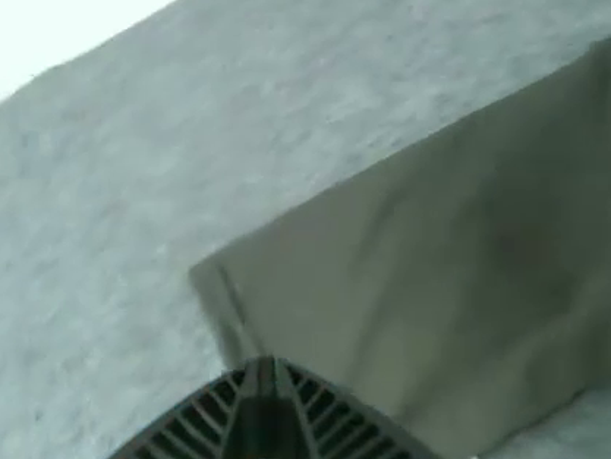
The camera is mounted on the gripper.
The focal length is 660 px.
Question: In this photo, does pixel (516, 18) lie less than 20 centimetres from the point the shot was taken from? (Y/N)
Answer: N

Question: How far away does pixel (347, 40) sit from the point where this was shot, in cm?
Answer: Depth: 40.7 centimetres.

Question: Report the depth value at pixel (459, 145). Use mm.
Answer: 359 millimetres or so.

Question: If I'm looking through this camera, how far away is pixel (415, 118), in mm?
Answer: About 374 millimetres.

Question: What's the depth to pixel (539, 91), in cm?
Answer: Around 35.7 centimetres.

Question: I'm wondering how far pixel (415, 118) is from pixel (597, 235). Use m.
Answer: They're about 0.116 metres apart.

